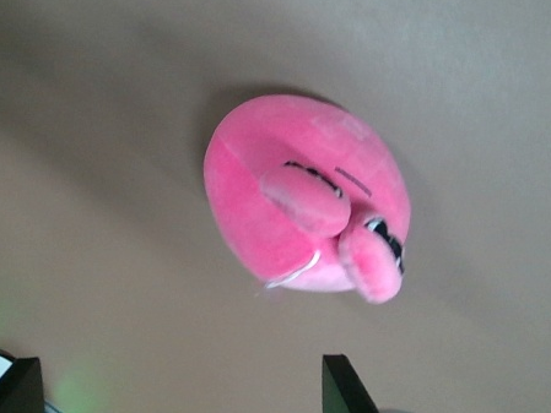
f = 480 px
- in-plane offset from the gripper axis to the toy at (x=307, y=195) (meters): 0.07 to the right, then 0.04 up
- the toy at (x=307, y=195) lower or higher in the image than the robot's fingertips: higher
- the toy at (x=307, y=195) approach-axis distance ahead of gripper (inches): 5
